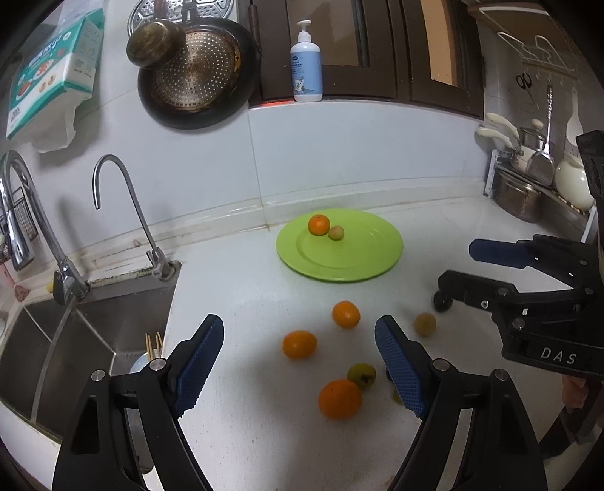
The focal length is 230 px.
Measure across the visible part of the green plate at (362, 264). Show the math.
True size: about 21.7 cm
Opposite edges: (275, 245), (403, 245)
Apparent size = 403 - 275 = 128 px
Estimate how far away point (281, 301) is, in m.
0.318
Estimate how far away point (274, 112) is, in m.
0.372
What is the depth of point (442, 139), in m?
0.465
